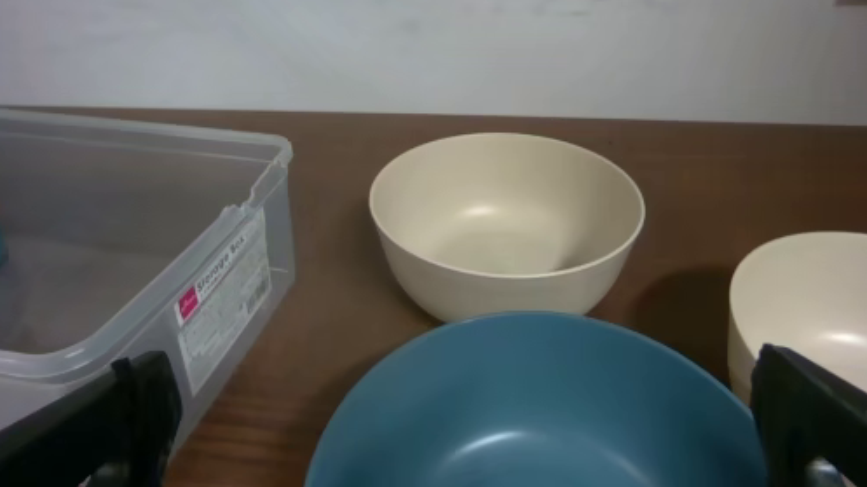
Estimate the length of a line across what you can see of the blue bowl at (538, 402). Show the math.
True size ≈ 15.2 cm
Opposite edges: (344, 401), (737, 401)
Size in pixels = 737 − 344 = 393 px
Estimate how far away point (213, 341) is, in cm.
27.2
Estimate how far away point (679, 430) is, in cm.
23.6
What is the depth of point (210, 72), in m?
0.63
